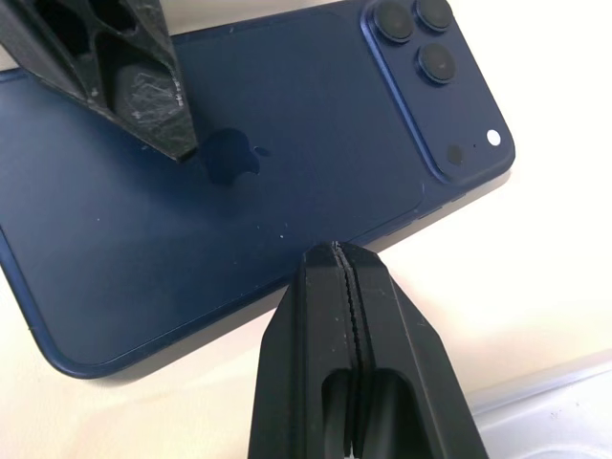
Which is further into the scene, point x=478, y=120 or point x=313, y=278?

point x=478, y=120

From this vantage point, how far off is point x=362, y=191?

about 11.3 cm

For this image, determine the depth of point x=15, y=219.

about 8.5 cm

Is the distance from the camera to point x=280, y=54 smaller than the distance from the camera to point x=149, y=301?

nope

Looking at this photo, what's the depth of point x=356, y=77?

about 12.3 cm

